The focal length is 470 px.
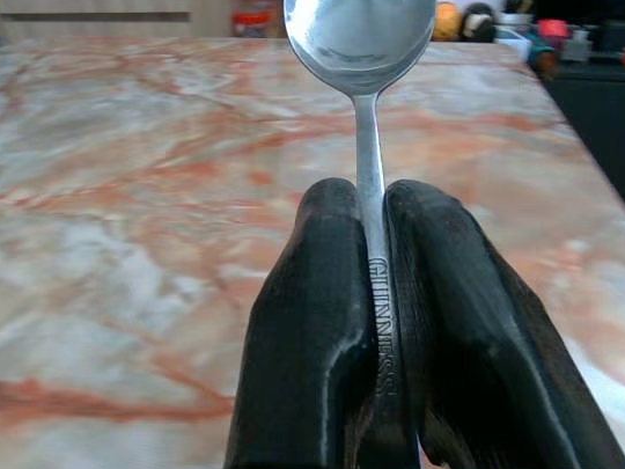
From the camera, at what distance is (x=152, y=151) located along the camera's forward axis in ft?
1.327

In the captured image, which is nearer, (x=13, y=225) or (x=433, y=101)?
(x=13, y=225)

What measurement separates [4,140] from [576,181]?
490 mm

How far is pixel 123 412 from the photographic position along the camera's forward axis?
184 millimetres

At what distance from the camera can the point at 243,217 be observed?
307 mm

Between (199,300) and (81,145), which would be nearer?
(199,300)

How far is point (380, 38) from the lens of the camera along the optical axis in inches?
4.99

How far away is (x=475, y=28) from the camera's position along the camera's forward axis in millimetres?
1336

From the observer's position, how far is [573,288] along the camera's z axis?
0.240 metres

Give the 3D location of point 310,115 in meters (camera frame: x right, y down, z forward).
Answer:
(-0.002, -0.118, 0.467)

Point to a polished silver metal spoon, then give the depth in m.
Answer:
(361, 14), 0.127 m

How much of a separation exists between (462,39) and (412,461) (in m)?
1.509

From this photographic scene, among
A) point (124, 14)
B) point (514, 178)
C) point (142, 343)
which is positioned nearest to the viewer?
point (142, 343)

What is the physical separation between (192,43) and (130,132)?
396 millimetres

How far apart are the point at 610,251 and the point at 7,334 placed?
1.049 feet

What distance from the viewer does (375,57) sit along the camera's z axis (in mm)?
127

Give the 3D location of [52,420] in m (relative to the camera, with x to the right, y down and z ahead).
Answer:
(-0.101, 0.072, 0.182)

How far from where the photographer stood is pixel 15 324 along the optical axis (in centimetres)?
22.7
